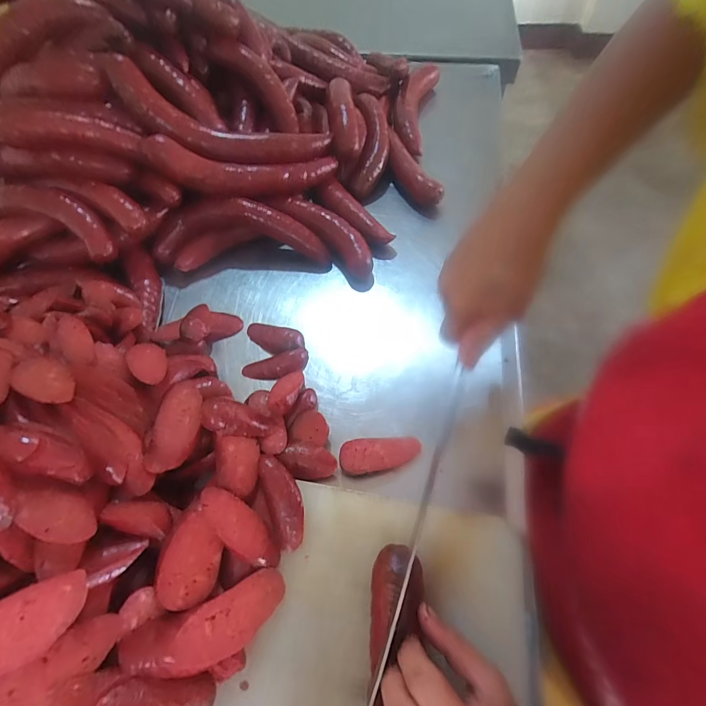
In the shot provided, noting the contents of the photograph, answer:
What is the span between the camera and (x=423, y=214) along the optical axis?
23.14 inches

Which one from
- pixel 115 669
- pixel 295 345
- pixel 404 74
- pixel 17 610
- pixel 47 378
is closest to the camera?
pixel 17 610

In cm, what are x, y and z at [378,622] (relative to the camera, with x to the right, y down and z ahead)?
(1.8, 18.8, 26.1)

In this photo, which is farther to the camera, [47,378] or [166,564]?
[47,378]

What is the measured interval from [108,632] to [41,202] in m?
0.481

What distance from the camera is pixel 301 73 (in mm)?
648

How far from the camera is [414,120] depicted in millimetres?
675

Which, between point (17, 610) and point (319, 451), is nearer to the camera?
point (17, 610)

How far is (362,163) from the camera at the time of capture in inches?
23.32

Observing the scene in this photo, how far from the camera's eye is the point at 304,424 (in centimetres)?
38.2

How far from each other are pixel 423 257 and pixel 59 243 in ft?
1.633

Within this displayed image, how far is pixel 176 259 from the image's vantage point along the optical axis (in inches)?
20.59

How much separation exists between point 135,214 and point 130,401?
250mm

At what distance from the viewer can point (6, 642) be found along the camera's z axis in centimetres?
22.0

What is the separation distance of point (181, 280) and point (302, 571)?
407mm

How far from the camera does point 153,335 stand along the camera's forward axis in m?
0.455

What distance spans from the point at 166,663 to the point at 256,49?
745 millimetres

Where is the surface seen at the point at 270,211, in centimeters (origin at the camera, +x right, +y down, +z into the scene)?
(-11.2, -19.3, 50.8)

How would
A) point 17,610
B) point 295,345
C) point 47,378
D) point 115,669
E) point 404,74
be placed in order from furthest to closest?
point 404,74 > point 295,345 > point 47,378 > point 115,669 > point 17,610

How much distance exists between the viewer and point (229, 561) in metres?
0.302

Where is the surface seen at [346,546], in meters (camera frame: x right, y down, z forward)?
(-0.005, 0.165, 0.318)

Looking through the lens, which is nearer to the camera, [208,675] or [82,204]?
[208,675]

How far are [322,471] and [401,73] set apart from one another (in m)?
0.749
